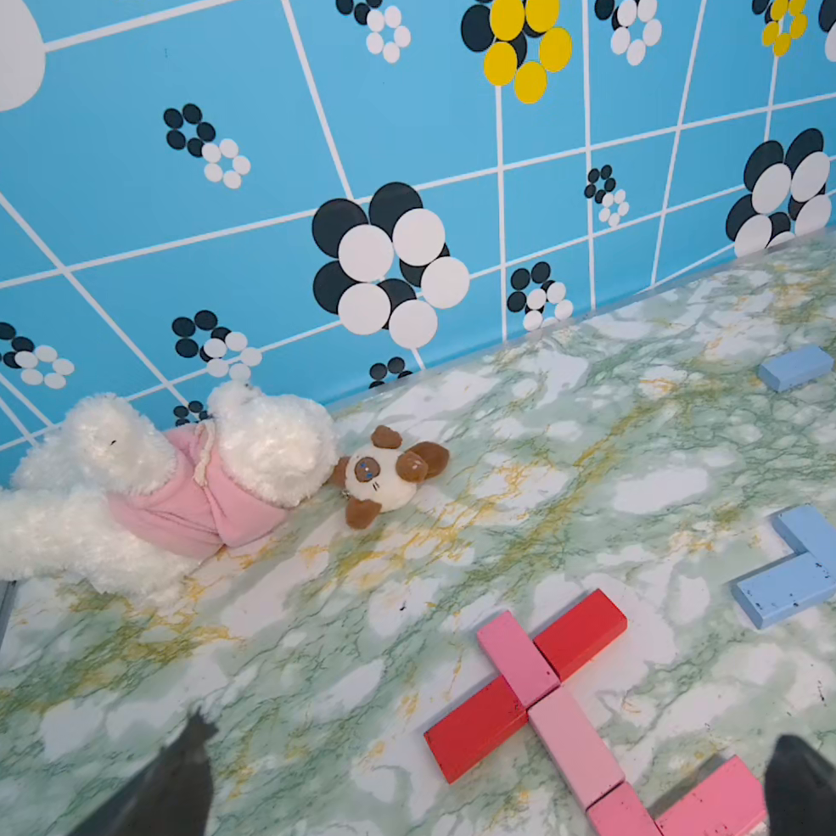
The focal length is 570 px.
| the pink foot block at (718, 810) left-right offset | 5.2 inches to the right |
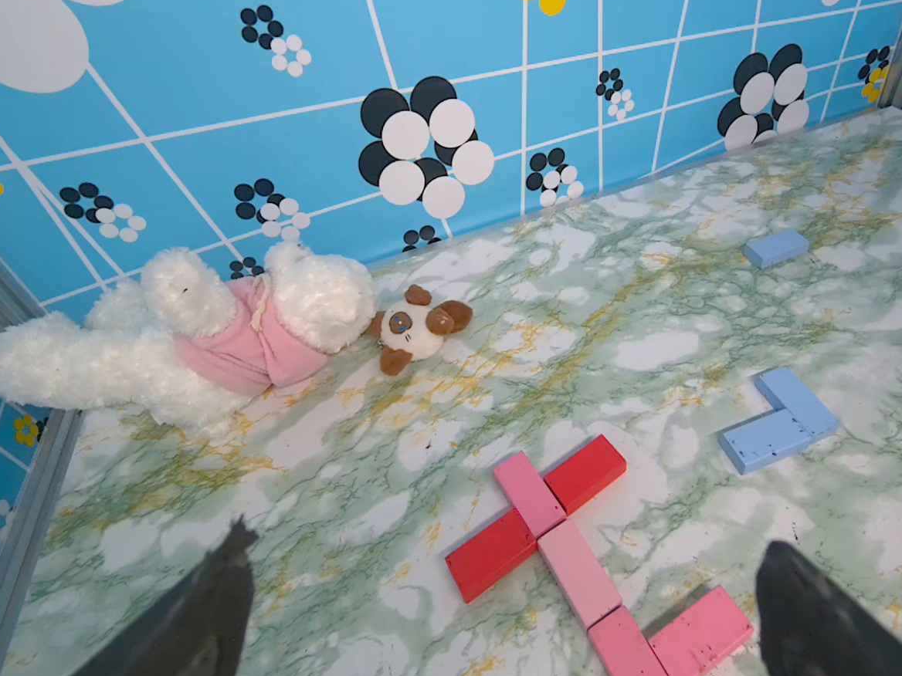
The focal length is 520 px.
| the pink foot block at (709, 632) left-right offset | 5.3 inches to the right |
